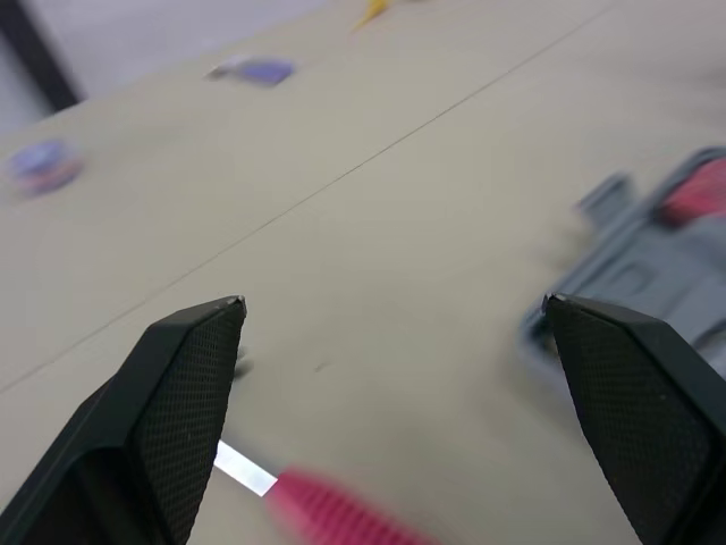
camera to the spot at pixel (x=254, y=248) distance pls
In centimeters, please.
about 30.6 centimeters
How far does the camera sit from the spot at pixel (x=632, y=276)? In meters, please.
about 0.217 meters
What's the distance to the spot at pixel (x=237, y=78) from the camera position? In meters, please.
about 0.568 meters
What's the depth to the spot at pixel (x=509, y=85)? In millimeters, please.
about 430 millimeters
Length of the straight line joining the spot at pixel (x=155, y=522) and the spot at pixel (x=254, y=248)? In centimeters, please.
about 25.2 centimeters
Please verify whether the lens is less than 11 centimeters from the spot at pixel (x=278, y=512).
no
